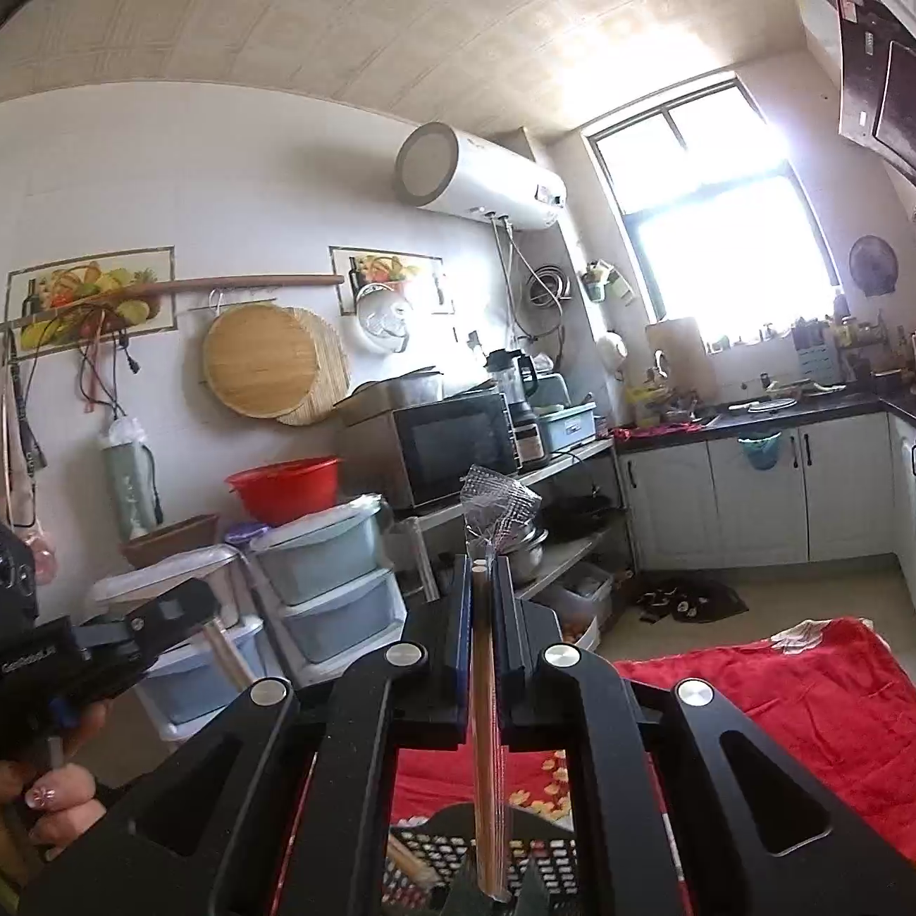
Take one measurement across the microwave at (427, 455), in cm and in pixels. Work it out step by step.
Physical span ≈ 25.8 cm
Edge pixels: (417, 405), (437, 501)
Apparent span = √((437 - 417)² + (501 - 405)²) = 98 px
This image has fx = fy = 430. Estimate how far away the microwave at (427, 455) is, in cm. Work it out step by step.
Distance from the camera = focal length · physical span / apparent span = 430 · 25.8 / 98 = 113.2 cm
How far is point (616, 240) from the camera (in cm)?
216.9
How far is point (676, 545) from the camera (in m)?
1.803
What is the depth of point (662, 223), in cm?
204.6
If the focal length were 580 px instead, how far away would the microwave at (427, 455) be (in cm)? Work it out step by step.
Distance from the camera = focal length · physical span / apparent span = 580 · 25.8 / 98 = 152.7 cm
